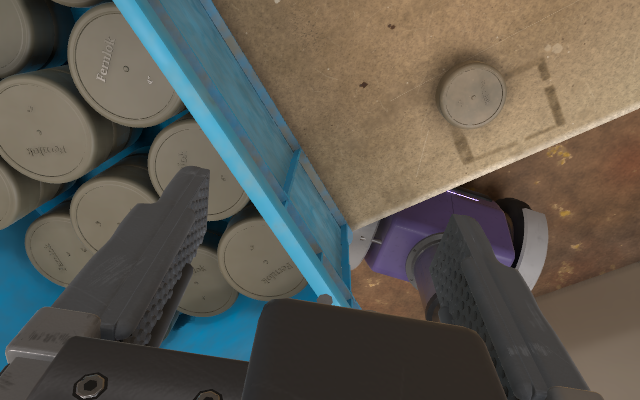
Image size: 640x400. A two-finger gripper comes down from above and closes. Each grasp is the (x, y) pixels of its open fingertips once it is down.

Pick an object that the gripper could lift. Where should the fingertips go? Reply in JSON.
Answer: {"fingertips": [[446, 124], [490, 61]]}

